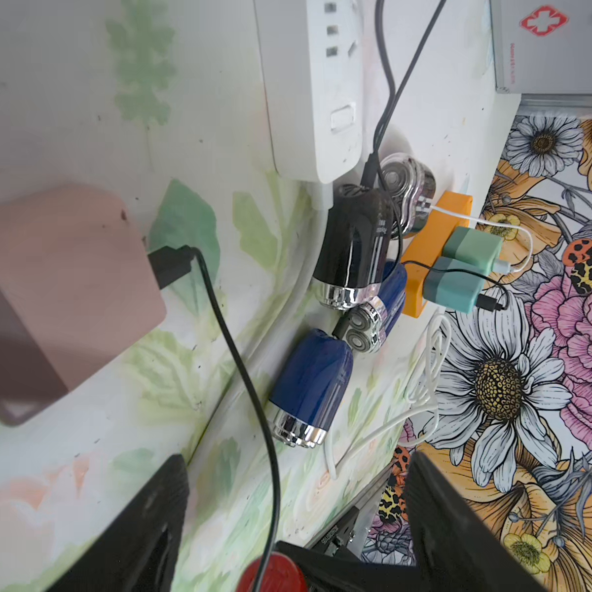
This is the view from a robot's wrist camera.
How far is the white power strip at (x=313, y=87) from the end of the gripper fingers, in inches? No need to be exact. Approximately 5 in.
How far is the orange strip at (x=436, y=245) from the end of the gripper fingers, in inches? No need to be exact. Approximately 12 in.
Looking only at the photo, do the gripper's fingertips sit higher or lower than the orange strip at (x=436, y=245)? Lower.
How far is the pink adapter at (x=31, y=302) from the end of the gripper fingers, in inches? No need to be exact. Approximately 3 in.
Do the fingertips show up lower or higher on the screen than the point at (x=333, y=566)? Higher.
